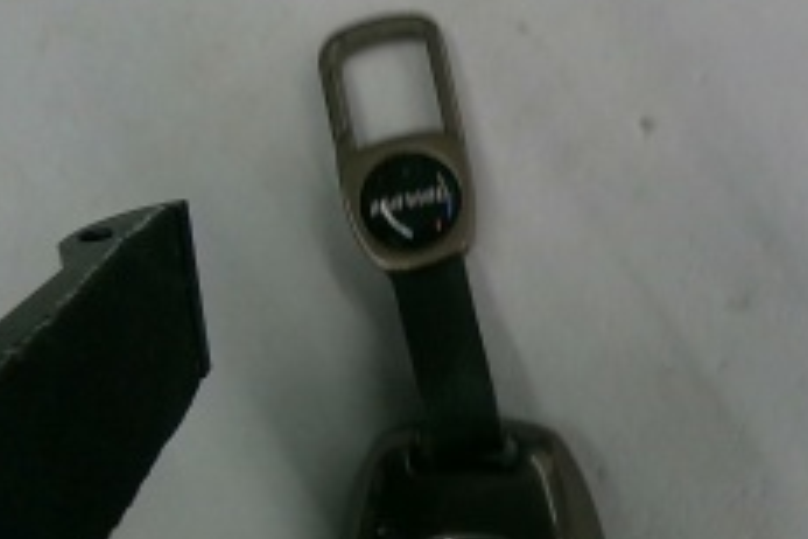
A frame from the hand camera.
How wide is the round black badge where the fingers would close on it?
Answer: 15 mm
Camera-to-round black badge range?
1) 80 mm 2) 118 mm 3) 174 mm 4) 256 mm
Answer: 2
